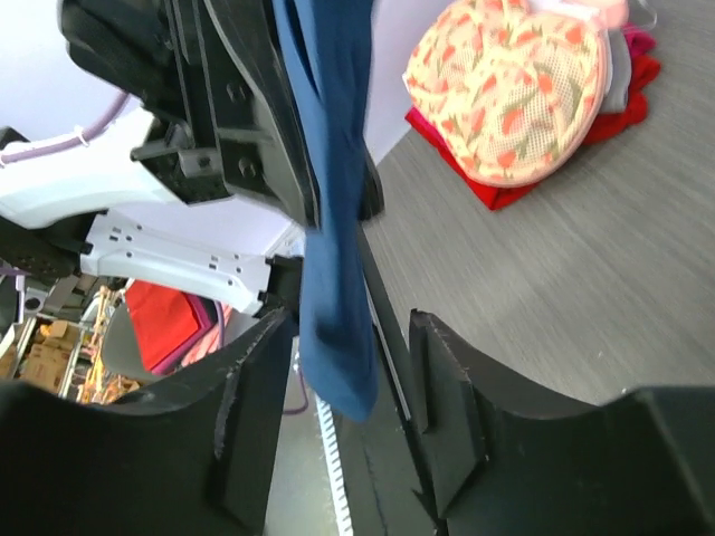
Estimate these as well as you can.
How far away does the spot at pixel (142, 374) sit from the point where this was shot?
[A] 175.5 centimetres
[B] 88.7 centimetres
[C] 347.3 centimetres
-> [A] 175.5 centimetres
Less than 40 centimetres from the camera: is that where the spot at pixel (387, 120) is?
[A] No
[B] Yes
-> [A] No
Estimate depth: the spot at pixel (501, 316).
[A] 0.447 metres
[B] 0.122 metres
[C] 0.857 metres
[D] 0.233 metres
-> [A] 0.447 metres
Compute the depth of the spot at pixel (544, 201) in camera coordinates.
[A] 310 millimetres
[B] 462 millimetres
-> [B] 462 millimetres
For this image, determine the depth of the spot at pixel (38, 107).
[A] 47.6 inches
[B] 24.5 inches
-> [B] 24.5 inches
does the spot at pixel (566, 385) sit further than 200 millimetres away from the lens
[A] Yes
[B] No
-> [A] Yes
